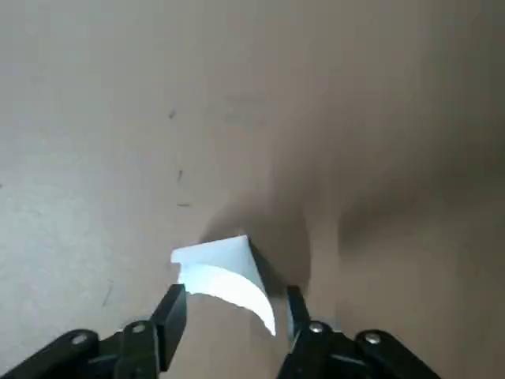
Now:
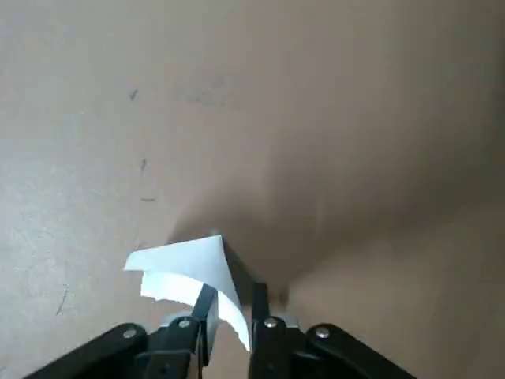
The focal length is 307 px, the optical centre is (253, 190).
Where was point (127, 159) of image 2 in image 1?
[164, 170]
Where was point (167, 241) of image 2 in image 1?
[200, 240]
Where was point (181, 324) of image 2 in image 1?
on the gripper
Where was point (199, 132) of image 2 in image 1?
[227, 146]
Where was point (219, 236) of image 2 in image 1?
[245, 236]
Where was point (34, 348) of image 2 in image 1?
hidden
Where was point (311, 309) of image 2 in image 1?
[325, 299]
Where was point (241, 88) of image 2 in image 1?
[263, 108]
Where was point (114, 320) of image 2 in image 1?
[152, 311]
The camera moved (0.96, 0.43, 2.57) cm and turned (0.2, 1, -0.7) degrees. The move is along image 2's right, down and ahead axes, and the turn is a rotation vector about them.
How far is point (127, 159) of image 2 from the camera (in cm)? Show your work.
Match in image 1: (164, 170)
Lens distortion: small
Without the rotation = (164, 170) rotated by (-0.2, -1, 0.7) degrees = (158, 170)
Parallax in x = 158 - 127 = 31 px
Pixels from centre = 158 - 253 = -95 px
Depth = (focal length * move right - pixels from centre * move ahead) / parallax = (307 * 0.96 - (-95) * 2.57) / 31 = (294.72 - (-244.15)) / 31 = 538.87 / 31 = 17.4 cm
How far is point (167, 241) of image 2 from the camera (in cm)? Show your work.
Match in image 1: (200, 240)
Lens distortion: small
Without the rotation = (200, 240) rotated by (-0.2, -1, 0.7) degrees = (194, 241)
Parallax in x = 194 - 167 = 27 px
Pixels from centre = 194 - 253 = -59 px
Depth = (focal length * move right - pixels from centre * move ahead) / parallax = (307 * 0.96 - (-59) * 2.57) / 27 = (294.72 - (-151.63)) / 27 = 446.35 / 27 = 16.5 cm
